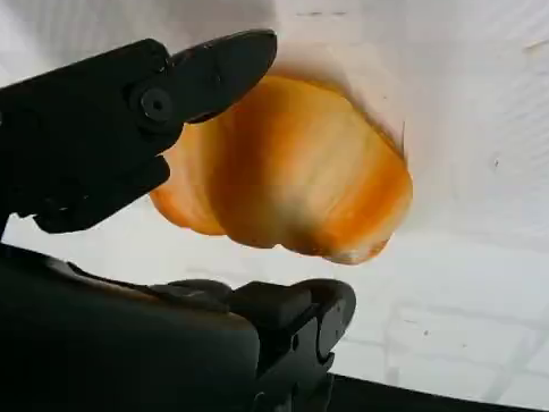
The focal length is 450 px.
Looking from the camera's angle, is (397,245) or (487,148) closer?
(487,148)

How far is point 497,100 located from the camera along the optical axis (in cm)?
14.2

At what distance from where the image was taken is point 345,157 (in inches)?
5.83

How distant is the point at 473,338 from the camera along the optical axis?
295 millimetres

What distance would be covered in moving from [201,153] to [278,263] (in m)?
0.142

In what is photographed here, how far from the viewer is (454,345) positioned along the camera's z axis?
312 millimetres

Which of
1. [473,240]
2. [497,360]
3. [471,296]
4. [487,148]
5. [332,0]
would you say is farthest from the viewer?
[497,360]

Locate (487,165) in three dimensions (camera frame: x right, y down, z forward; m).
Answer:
(0.079, -0.015, 0.166)

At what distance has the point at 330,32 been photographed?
0.454 ft

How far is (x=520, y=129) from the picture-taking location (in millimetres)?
149

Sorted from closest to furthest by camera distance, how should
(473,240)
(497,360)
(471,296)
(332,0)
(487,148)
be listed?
(332,0) → (487,148) → (473,240) → (471,296) → (497,360)

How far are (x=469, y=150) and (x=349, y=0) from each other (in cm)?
7.1

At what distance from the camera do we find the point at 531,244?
19.7 cm

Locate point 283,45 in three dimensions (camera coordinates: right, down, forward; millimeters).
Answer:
(3, -52, 147)

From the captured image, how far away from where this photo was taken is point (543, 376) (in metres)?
0.314

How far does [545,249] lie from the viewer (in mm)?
198

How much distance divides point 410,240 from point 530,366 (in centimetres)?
17.1

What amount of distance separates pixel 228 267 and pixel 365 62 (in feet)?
0.627

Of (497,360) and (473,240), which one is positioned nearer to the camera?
(473,240)

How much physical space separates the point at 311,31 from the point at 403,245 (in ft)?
0.411

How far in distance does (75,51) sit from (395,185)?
131mm

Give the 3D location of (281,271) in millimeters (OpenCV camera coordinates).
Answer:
(5, 43, 287)

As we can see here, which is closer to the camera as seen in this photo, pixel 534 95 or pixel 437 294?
pixel 534 95
